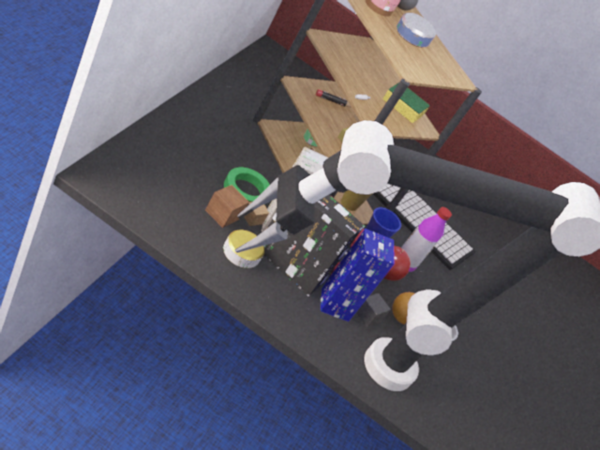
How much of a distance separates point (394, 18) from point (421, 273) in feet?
2.026

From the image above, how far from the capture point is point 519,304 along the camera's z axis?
2.097 metres

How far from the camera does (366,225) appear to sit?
2037mm

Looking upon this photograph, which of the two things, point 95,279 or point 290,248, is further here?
point 95,279

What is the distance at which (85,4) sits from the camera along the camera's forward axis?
3.539 m

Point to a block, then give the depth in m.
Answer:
(226, 205), 1.772 m

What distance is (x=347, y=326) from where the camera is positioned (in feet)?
5.788

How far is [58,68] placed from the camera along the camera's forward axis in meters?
3.163

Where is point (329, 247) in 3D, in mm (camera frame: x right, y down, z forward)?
(62, 46, 1688)

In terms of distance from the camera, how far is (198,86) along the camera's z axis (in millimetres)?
2124

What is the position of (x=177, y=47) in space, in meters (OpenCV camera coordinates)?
(-0.279, -0.405, 1.849)

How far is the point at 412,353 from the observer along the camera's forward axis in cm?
164.3

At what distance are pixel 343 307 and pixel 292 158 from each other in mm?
495

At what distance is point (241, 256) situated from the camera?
172.0cm

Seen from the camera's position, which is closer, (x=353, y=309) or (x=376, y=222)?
(x=353, y=309)

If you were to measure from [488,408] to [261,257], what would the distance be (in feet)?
1.977

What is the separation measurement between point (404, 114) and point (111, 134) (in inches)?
26.33

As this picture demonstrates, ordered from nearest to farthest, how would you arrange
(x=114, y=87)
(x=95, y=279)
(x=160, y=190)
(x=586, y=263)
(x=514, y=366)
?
(x=114, y=87)
(x=160, y=190)
(x=514, y=366)
(x=586, y=263)
(x=95, y=279)

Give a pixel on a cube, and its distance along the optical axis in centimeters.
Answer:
(257,216), 182.8 centimeters
